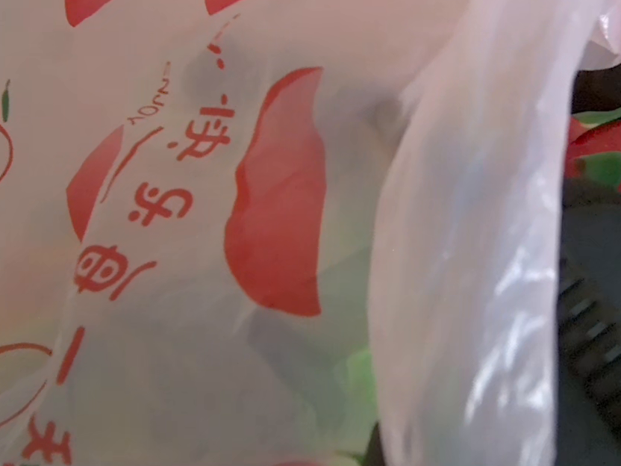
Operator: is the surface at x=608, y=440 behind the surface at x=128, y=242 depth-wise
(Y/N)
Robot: N
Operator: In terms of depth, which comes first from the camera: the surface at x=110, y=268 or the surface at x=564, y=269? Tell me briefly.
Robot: The surface at x=564, y=269.
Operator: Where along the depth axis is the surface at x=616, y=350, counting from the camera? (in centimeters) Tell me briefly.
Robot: About 6.9 centimetres from the camera.
